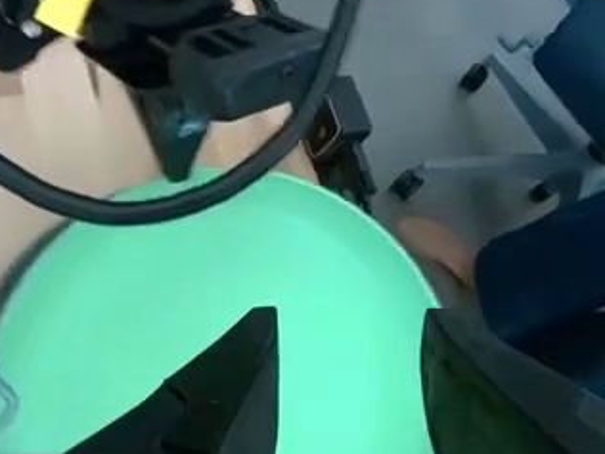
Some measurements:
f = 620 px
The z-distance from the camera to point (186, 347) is 362 millimeters.
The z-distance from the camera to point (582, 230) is 962 millimeters.
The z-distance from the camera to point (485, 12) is 1602 millimeters.
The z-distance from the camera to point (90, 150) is 400 millimeters.
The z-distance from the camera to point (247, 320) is 97 millimeters.
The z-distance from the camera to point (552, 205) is 1399 millimeters.
